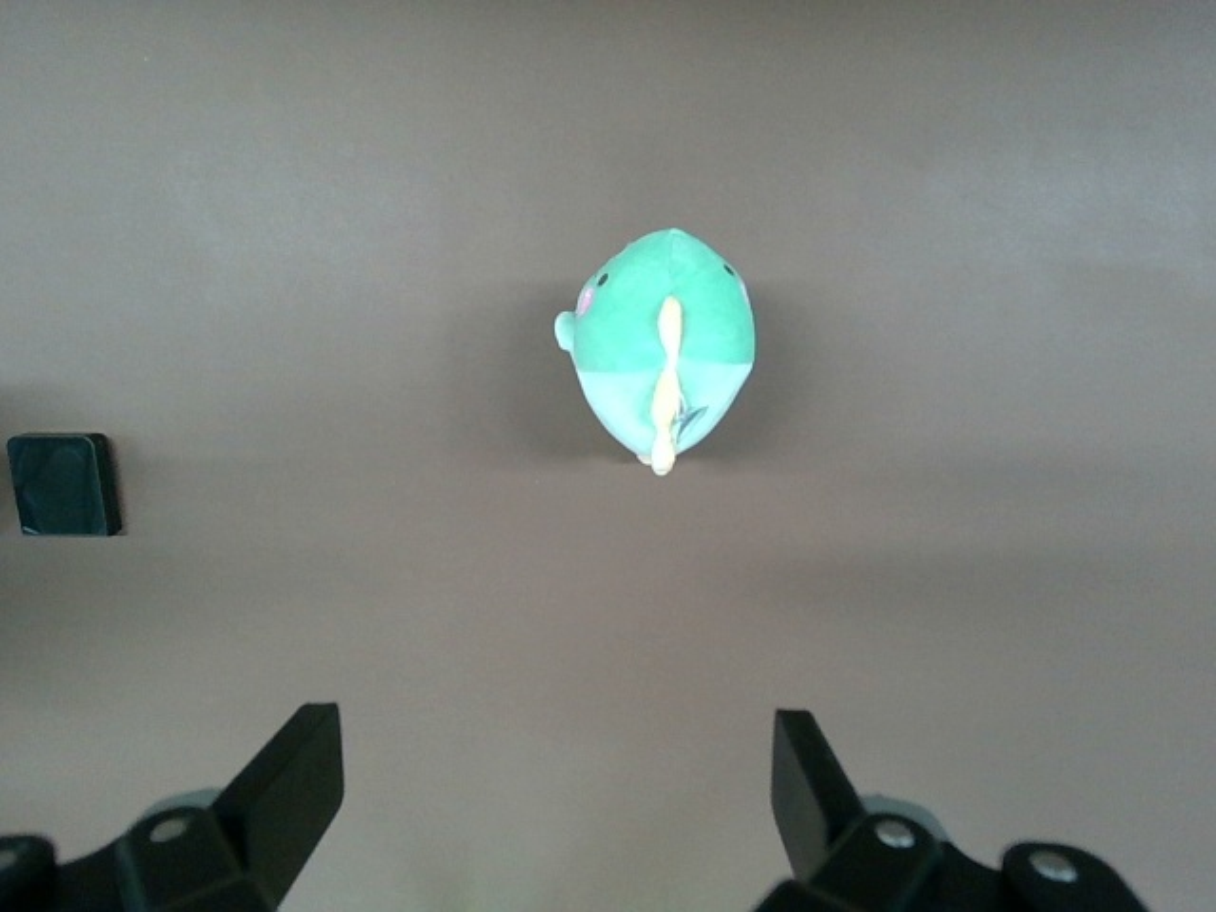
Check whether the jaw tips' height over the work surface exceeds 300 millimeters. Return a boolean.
true
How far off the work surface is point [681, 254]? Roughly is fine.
163 millimeters
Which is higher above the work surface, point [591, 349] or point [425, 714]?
point [591, 349]
